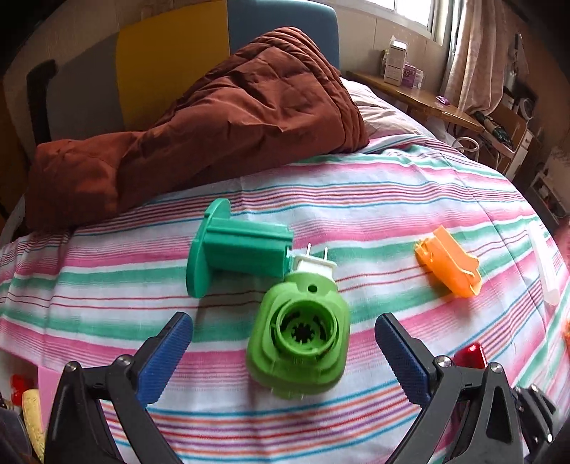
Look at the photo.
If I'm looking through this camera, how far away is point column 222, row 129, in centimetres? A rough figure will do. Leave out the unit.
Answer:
17
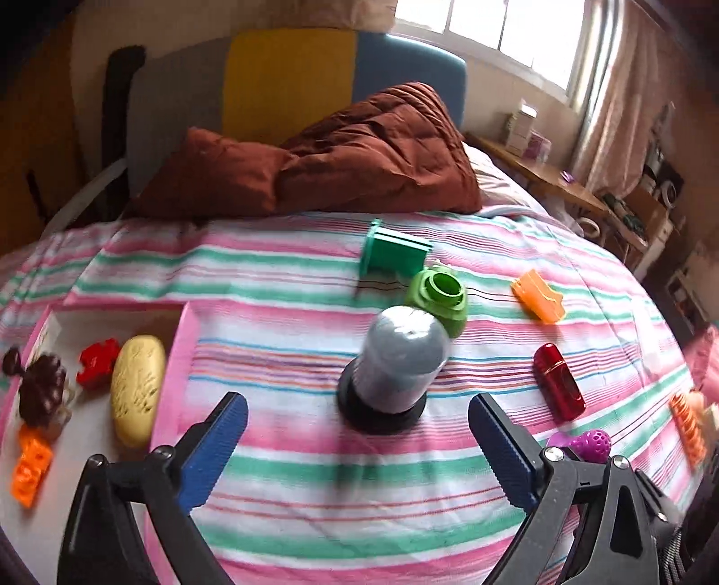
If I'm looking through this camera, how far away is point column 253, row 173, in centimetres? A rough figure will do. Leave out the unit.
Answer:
26
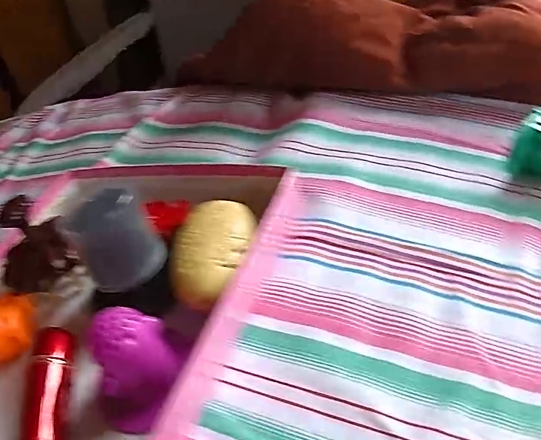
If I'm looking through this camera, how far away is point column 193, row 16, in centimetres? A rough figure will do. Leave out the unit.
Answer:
98
